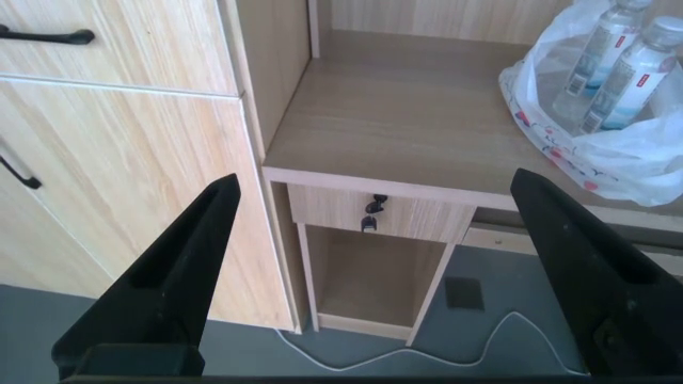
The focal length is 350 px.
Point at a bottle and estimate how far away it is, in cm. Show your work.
Location: (646, 63)
Edge pixels: (617, 64), (653, 91)
Apparent size = √((653 - 617)² + (91 - 64)²) = 45 px
Physical size ≈ 5.4 cm
Distance from the camera = focal length × physical size / apparent size = 350 × 5.4 / 45 = 42.0 cm
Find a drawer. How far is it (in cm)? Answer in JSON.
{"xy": [157, 48], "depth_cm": 39.1}
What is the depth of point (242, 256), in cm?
70.1
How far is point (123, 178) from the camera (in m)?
0.573
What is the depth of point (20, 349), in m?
1.009
